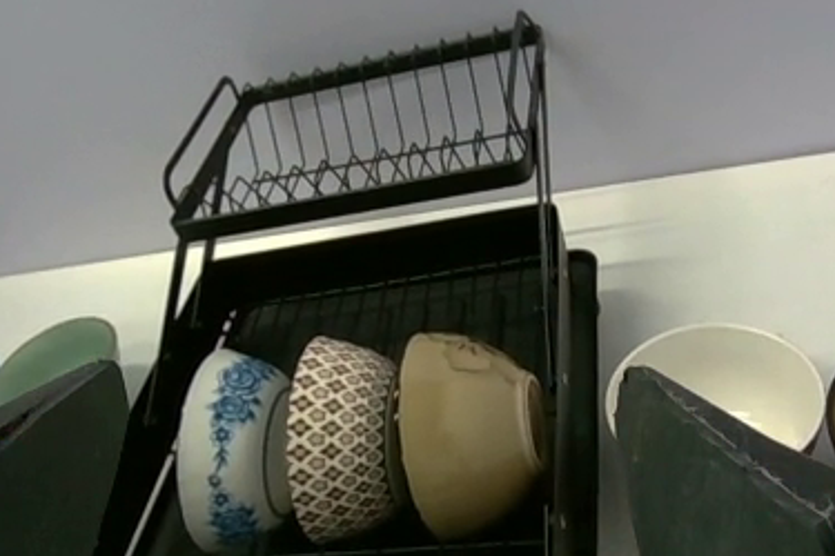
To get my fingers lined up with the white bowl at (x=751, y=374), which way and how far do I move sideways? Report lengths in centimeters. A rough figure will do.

right: 21cm

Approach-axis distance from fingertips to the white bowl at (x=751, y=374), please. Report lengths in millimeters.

about 205mm

